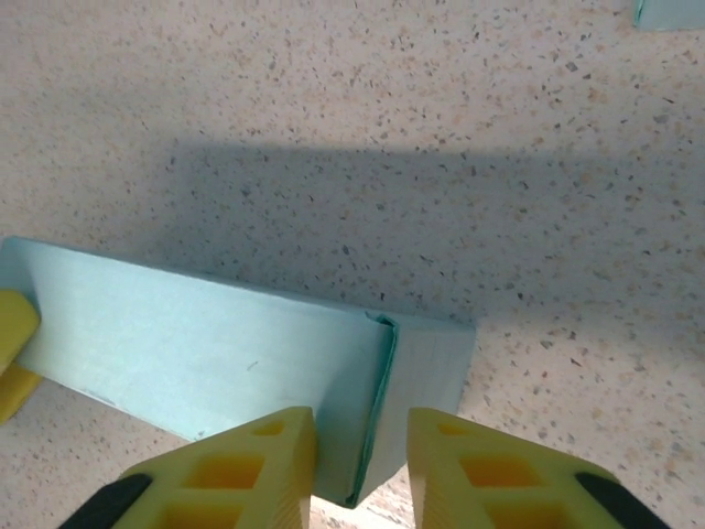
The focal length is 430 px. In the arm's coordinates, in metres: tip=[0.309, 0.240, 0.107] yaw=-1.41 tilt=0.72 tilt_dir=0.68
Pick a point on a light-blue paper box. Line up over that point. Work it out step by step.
Light-blue paper box: at (196, 355)
Where the gripper would land: (360, 429)
Error right in the image: about -0.043 m
Error up in the image: about 0.015 m
Image right, in the arm's axes = (cos(yaw), sin(yaw)) = (cos(-1.41), sin(-1.41)) = (0.160, -0.987)
Image up, in the arm's axes = (-sin(yaw), cos(yaw)) = (0.987, 0.160)
Move = error right * image right + error up * image up = -0.043 * (0.160, -0.987) + 0.015 * (0.987, 0.160) = (0.008, 0.045) m
Goal = tip + move = (0.309, 0.240) + (0.008, 0.045) = (0.317, 0.285) m
Length of the move = sqrt(0.008^2 + 0.045^2) = 0.046 m
Already lined up (within 0.02 m)? 0.046 >= 0.02, so no
